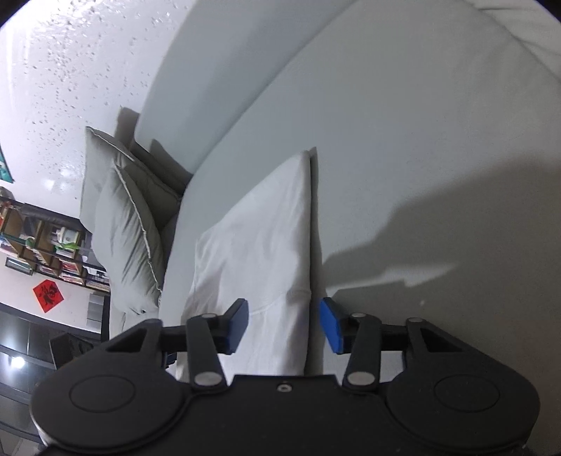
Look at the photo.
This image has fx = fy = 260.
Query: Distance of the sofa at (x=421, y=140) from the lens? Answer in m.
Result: approx. 0.139 metres
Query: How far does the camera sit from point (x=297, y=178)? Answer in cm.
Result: approx. 23.4 centimetres
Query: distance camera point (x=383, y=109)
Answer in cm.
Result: approx. 18.0 centimetres
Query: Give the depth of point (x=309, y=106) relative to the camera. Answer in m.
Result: approx. 0.280 metres
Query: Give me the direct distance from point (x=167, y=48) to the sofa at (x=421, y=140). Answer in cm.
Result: approx. 71.7 centimetres
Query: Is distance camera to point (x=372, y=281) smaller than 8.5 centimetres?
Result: no
